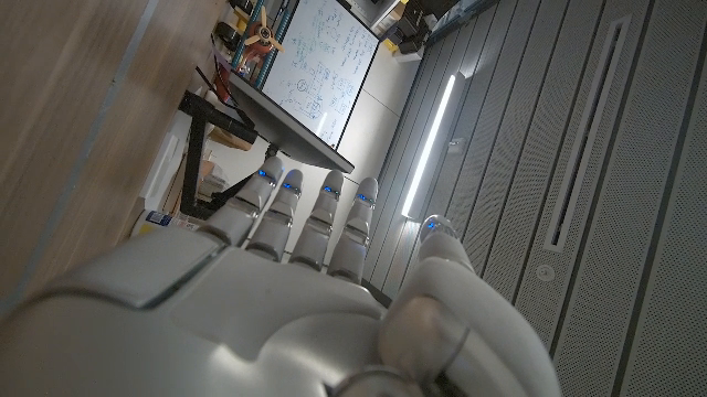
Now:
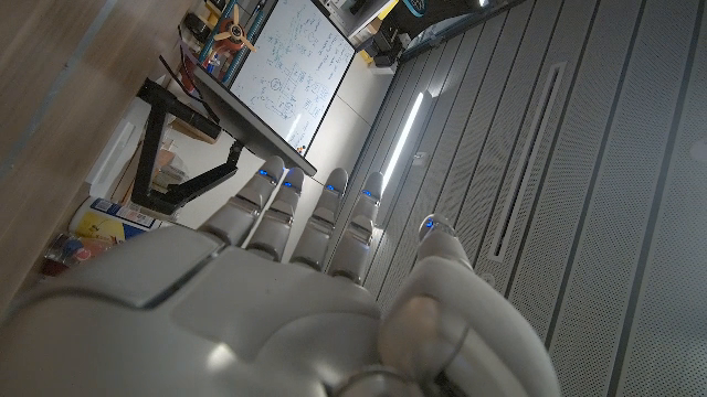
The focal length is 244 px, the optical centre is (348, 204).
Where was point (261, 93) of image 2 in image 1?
[288, 96]
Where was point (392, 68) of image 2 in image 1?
[419, 54]
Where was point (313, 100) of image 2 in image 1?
[339, 97]
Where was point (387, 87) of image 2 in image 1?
[414, 74]
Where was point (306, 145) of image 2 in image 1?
[335, 142]
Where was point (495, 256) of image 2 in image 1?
[553, 245]
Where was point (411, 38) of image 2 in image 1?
[437, 18]
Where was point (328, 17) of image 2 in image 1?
[349, 9]
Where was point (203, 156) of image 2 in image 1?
[240, 163]
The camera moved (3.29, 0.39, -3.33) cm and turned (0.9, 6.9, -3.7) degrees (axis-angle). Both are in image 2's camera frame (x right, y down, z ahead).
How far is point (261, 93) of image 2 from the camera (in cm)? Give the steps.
Same point in image 1: (288, 96)
Lens distortion: small, but non-square pixels can throw off triangulation
Depth ~ 198.0 cm
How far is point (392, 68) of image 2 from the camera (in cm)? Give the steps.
Same point in image 1: (419, 54)
Lens distortion: small, but non-square pixels can throw off triangulation
Depth ~ 262.4 cm
